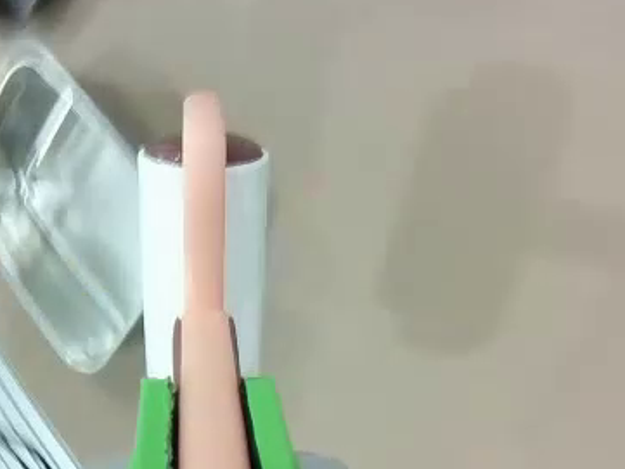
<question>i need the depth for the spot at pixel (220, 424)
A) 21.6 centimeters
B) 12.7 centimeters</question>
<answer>B)</answer>
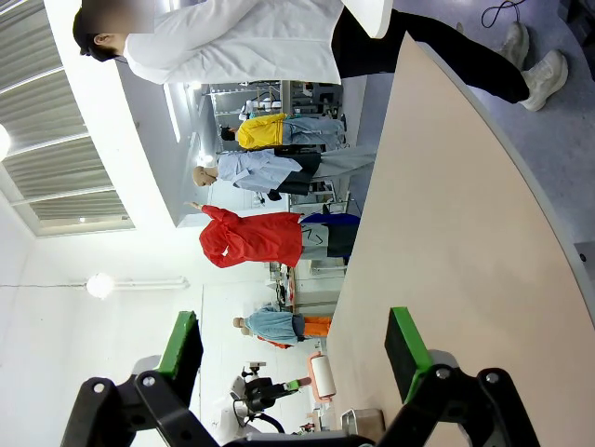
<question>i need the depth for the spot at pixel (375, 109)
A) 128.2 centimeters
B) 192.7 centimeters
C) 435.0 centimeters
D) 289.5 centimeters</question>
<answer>D)</answer>
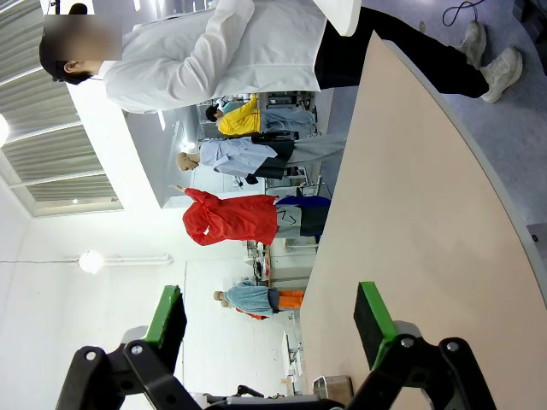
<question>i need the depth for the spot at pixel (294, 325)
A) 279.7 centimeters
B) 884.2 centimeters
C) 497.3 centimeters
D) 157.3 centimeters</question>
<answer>C)</answer>
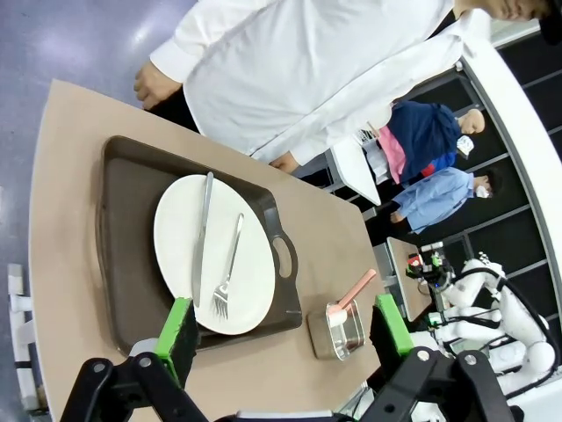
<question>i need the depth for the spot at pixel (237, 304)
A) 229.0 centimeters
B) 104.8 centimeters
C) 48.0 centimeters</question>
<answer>C)</answer>
